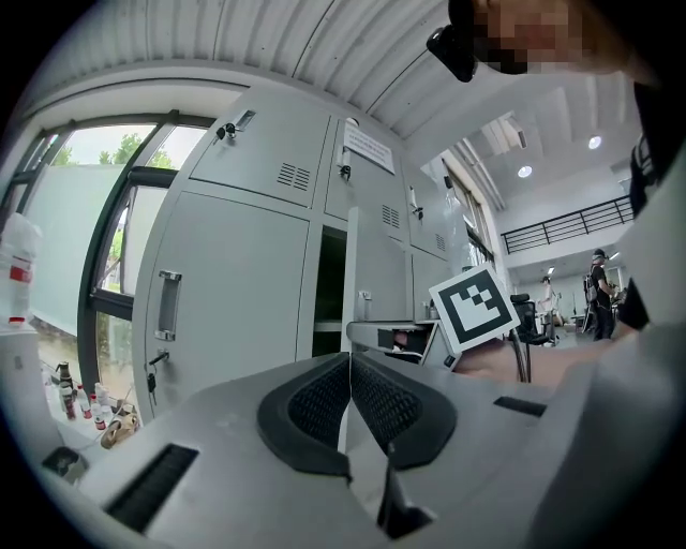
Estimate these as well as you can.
(1) Depth check: is the spot at pixel x=324, y=156 in front of the spot at pixel x=236, y=189 from the camera's point of view? True or false?
Solution: False
(2) Depth reading at the spot at pixel x=363, y=193, in mm? Tell me briefly.
Solution: The camera is 420 mm from the spot at pixel x=363, y=193.
(3) Say which is nearer to the lens: the spot at pixel x=388, y=195 or the spot at pixel x=485, y=189. Tell me briefly.
Solution: It's the spot at pixel x=388, y=195.
(4) How much distance separates the camera from the spot at pixel x=339, y=145, in mm? Tell me briefly.
Solution: It's roughly 410 mm from the lens.
(5) Estimate the distance from the camera to the spot at pixel x=319, y=396. (in mm) Tell me briefly.
Solution: Close to 69 mm.
(6) I'm wondering how far the spot at pixel x=236, y=189 is from the spot at pixel x=388, y=195. (in mm) Tell me briefly.
Solution: Around 419 mm.
(7) The spot at pixel x=319, y=396 and the spot at pixel x=339, y=145: distance, in mm? Tell me briefly.
Solution: Somewhere around 563 mm.
